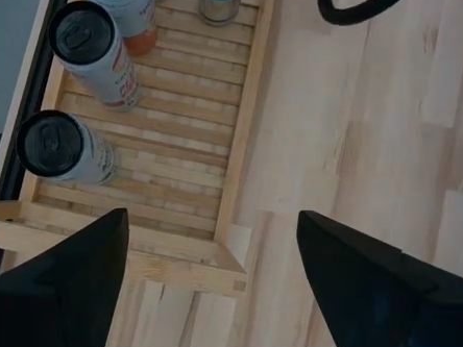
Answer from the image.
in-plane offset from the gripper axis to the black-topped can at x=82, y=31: Left: 99mm, up: 68mm.
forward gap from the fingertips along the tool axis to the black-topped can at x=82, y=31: 200mm.
